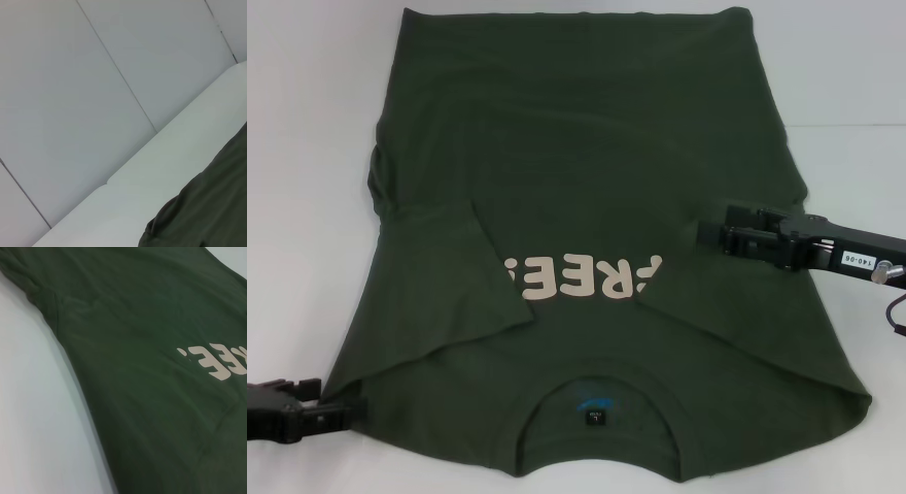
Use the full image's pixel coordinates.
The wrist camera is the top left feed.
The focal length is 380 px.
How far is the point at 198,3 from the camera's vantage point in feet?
3.781

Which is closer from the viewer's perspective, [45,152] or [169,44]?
[45,152]

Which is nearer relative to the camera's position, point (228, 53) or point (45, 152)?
point (45, 152)

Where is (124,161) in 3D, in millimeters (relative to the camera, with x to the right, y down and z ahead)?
(3, 101, 994)

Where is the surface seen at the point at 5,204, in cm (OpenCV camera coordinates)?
(-25.6, 17.5, 82.8)

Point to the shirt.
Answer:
[245,216]

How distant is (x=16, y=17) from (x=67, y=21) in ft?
0.407

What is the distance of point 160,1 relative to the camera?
108.4cm

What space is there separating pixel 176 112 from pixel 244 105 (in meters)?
0.280

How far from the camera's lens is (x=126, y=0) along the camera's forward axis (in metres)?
1.027

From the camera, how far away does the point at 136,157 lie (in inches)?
37.71

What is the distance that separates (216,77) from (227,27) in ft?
0.501

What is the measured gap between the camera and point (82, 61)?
0.952 metres

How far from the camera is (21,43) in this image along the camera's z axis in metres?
0.871

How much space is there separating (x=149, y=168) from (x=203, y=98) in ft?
1.111

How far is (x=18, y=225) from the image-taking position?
839 mm

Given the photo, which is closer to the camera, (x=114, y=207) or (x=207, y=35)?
(x=114, y=207)

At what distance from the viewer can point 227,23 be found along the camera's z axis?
115.5cm
